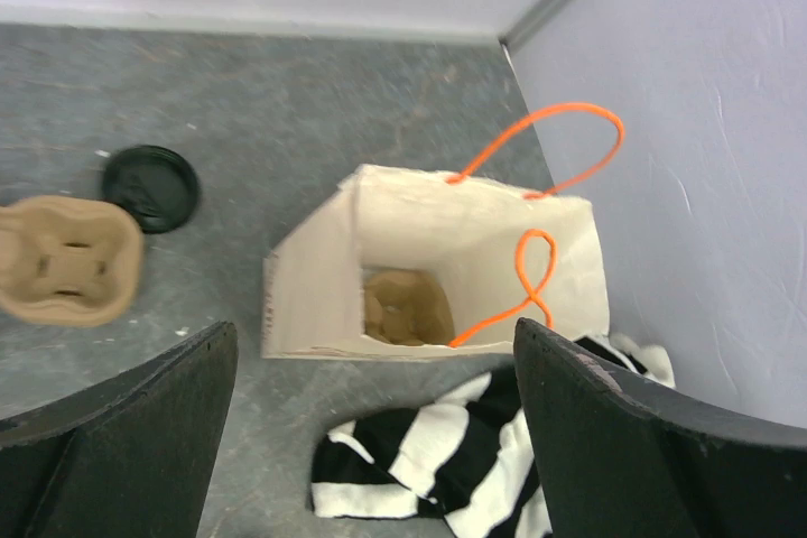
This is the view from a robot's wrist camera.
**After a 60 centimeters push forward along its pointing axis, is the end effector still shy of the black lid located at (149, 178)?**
No

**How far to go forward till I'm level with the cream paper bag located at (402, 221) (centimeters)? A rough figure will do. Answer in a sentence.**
Depth-wise, along the approach, the cream paper bag located at (402, 221) lies in front of the fingers by 23 centimeters.

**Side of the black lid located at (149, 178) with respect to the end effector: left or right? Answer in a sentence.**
To line up with the black lid located at (149, 178), the gripper must shift left.

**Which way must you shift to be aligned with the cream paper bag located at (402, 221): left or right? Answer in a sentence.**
The cream paper bag located at (402, 221) lies to the gripper's right.

